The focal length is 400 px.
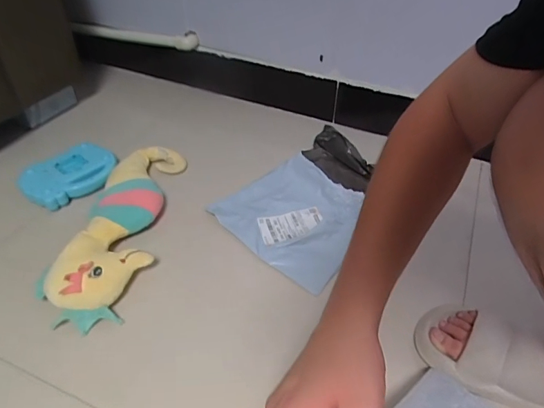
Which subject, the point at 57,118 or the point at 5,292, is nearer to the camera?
the point at 5,292

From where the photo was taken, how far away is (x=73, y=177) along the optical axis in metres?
0.855

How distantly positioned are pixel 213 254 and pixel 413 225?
46.2 centimetres

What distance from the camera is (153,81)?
1.321 m

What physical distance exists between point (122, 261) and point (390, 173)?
0.500m

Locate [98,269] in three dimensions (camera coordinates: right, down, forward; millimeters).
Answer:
(-276, 104, 660)

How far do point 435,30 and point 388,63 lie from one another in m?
0.138

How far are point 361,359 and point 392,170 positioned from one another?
16.7cm

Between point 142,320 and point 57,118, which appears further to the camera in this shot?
point 57,118

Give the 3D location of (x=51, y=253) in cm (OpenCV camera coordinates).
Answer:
(-41.3, 9.3, 78.4)

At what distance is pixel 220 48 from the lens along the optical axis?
1114 millimetres

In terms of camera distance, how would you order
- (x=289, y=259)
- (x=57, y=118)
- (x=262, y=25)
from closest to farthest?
(x=289, y=259)
(x=262, y=25)
(x=57, y=118)

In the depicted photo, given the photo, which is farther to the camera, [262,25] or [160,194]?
[262,25]

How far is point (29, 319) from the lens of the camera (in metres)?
0.654

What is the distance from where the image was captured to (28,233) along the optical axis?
79.0cm

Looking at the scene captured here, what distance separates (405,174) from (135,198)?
574 millimetres

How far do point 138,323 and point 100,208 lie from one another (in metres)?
0.244

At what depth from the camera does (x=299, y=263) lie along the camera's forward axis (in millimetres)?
717

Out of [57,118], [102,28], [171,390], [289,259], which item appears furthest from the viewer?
[102,28]

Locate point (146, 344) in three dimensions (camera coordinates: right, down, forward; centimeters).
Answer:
(-18.7, 21.0, 61.5)

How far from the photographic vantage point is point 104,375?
0.578m

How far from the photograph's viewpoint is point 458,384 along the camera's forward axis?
1.735 ft

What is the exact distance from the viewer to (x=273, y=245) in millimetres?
745
